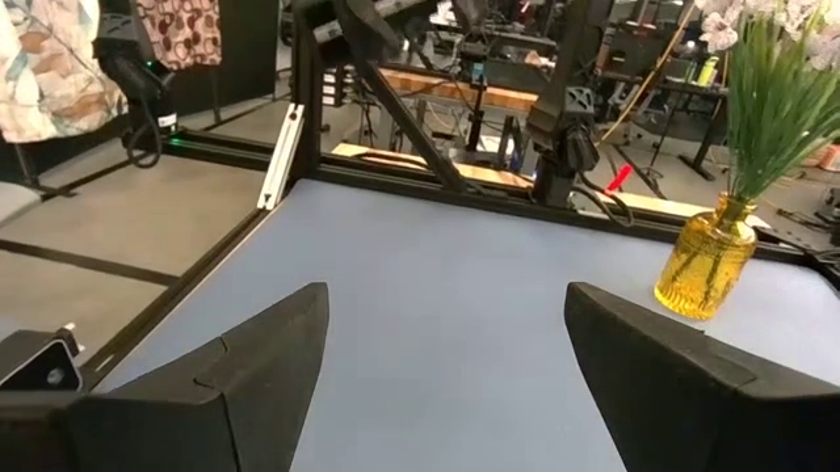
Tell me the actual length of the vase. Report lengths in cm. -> about 12.6 centimeters
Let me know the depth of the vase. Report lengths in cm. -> about 41.4 centimeters
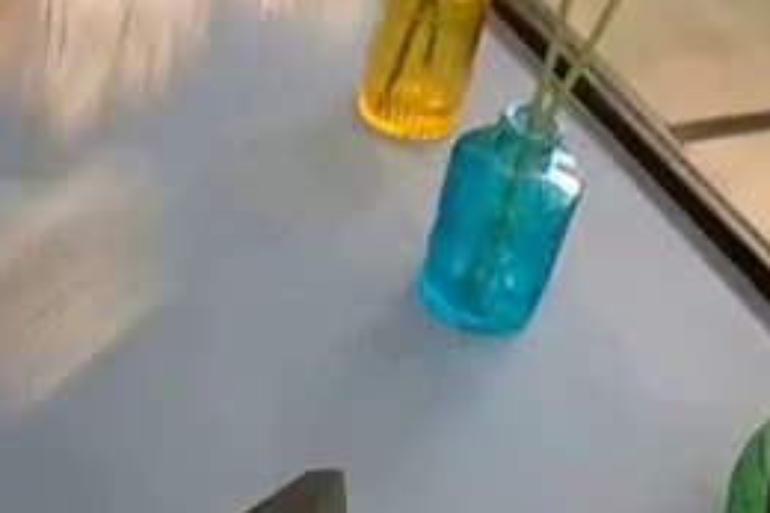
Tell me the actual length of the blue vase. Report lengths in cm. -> about 10.6 centimeters
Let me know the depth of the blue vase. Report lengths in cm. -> about 43.3 centimeters
